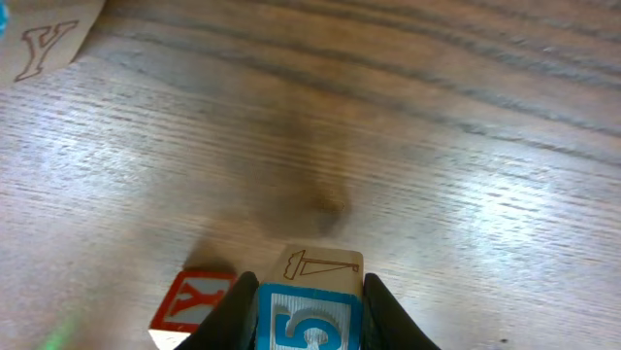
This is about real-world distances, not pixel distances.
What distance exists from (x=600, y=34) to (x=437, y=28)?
0.134 feet

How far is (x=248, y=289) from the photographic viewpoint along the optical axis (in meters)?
0.081

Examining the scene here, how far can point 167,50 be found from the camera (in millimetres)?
95

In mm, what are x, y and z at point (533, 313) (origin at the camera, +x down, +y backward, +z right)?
(64, -142, 103)

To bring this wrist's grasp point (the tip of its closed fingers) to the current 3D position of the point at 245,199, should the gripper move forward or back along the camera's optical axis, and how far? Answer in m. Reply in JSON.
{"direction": "forward", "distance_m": 0.028}

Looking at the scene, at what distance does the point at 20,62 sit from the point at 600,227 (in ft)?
0.610

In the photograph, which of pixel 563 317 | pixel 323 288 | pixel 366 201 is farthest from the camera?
pixel 563 317

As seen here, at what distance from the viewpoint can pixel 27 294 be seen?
17.9 cm

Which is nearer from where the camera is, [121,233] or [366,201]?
[366,201]

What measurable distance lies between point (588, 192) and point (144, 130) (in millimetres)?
155

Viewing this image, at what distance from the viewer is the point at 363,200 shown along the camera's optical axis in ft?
0.385

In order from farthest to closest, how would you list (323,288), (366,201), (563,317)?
(563,317) → (366,201) → (323,288)

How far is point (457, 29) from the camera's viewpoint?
0.083 meters

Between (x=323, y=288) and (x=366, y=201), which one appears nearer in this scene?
(x=323, y=288)

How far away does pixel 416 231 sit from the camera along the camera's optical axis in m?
0.123

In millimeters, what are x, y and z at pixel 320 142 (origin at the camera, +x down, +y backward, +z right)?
(-11, -106, 4)

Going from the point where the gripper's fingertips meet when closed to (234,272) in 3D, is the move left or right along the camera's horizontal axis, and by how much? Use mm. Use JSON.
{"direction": "left", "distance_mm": 34}

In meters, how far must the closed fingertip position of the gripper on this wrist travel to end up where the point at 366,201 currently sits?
0.040

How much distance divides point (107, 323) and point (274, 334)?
0.527 feet

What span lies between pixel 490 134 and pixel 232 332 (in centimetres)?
9.2

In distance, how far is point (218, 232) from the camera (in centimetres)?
13.5

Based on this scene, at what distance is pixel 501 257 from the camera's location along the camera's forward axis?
12.5 cm

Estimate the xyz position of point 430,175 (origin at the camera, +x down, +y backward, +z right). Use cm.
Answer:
(0.1, -10.9, 4.2)

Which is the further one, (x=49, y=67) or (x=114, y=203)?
(x=114, y=203)

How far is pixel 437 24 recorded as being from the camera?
83 millimetres

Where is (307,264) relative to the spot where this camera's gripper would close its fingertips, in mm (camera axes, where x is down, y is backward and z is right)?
(-7, -1, 0)
